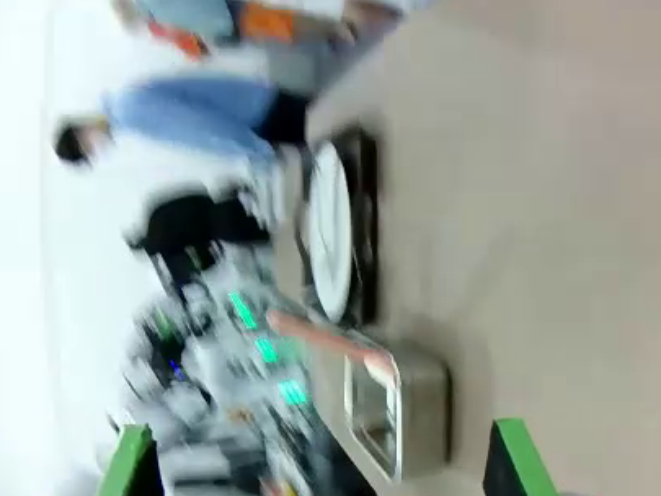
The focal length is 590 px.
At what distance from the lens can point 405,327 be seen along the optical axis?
0.658 m

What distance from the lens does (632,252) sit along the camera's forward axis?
0.301 metres

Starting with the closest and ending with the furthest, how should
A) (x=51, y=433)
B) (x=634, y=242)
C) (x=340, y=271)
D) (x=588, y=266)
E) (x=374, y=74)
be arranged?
(x=634, y=242), (x=588, y=266), (x=374, y=74), (x=340, y=271), (x=51, y=433)

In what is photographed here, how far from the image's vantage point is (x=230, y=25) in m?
3.714

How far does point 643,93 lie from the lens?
286 mm

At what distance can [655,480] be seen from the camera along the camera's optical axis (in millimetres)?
272

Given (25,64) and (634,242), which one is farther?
(25,64)

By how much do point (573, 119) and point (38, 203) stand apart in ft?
13.670

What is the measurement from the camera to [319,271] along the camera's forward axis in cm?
102.3

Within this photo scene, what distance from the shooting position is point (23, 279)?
3.754 metres

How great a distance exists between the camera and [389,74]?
0.687m

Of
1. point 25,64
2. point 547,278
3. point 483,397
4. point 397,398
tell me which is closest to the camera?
point 547,278

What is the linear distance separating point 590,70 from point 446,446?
0.367m

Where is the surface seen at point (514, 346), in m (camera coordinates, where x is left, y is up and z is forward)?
(-0.140, -0.074, 0.431)

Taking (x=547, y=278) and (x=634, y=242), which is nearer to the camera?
(x=634, y=242)

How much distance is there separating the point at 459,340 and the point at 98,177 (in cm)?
397.2

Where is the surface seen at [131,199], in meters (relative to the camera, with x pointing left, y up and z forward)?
(1.421, 0.354, 4.068)

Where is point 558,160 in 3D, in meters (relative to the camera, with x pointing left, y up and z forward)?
(-0.151, 0.059, 0.370)

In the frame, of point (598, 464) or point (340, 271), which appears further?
point (340, 271)

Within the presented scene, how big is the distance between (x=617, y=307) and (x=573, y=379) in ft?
0.213

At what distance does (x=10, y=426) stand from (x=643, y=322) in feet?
13.741

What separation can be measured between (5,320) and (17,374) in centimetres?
38.2

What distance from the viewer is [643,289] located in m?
0.293
